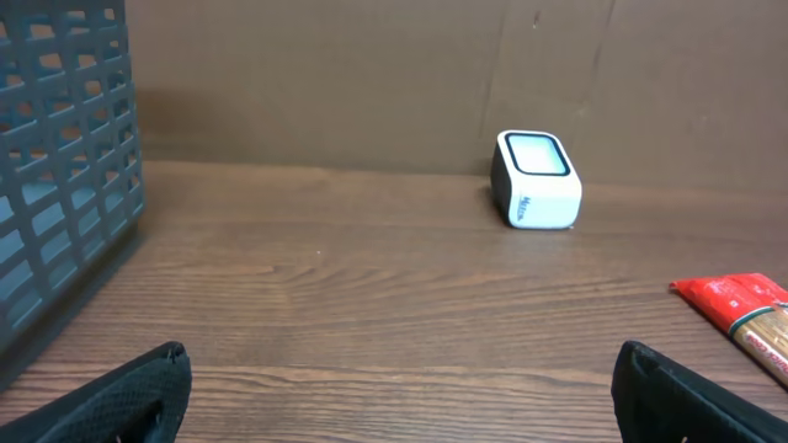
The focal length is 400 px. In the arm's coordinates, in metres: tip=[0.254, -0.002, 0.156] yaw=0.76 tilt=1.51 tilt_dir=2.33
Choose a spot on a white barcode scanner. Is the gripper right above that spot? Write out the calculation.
White barcode scanner: at (537, 188)
Spot straight below the gripper: below the image
Error right in the image ≈ 0.175 m
Error up in the image ≈ 0.367 m
Image right, in the arm's axes = (cos(yaw), sin(yaw)) = (cos(0.76), sin(0.76)) = (0.725, 0.689)
Image up, in the arm's axes = (-sin(yaw), cos(yaw)) = (-0.689, 0.725)
Move = error right · image right + error up · image up = 0.175 · (0.725, 0.689) + 0.367 · (-0.689, 0.725) = (-0.126, 0.387) m
Goal = tip + move = (0.254, -0.002) + (-0.126, 0.387) = (0.128, 0.385) m
Distance to move = √((-0.126)² + 0.387²) = 0.407 m
Lined up (within 0.02 m)? 0.407 ≥ 0.02, so no
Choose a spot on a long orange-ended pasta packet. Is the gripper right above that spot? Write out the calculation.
Long orange-ended pasta packet: at (743, 300)
Spot straight below the gripper: below the image
Error right in the image ≈ 0.322 m
Error up in the image ≈ 0.208 m
Image right, in the arm's axes = (cos(yaw), sin(yaw)) = (cos(0.76), sin(0.76)) = (0.725, 0.689)
Image up, in the arm's axes = (-sin(yaw), cos(yaw)) = (-0.689, 0.725)
Move = error right · image right + error up · image up = 0.322 · (0.725, 0.689) + 0.208 · (-0.689, 0.725) = (0.090, 0.373) m
Goal = tip + move = (0.254, -0.002) + (0.090, 0.373) = (0.344, 0.371) m
Distance to move = √(0.090² + 0.373²) = 0.384 m
Lined up (within 0.02 m)? 0.384 ≥ 0.02, so no
